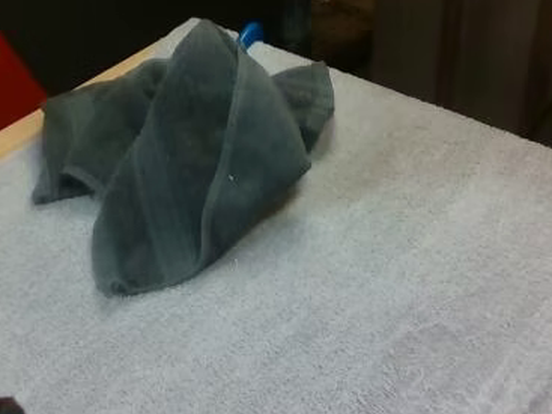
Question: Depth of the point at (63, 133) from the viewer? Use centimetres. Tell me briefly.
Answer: In this image, the depth of the point at (63, 133) is roughly 64.2 centimetres.

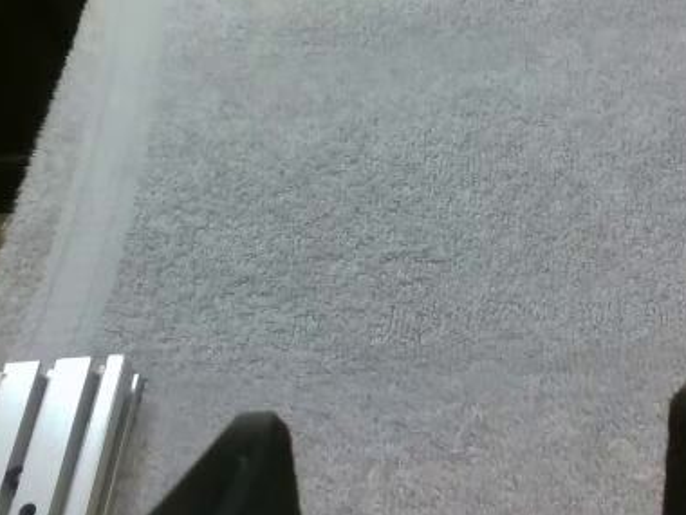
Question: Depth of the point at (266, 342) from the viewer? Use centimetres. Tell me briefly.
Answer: In this image, the depth of the point at (266, 342) is roughly 40.7 centimetres.

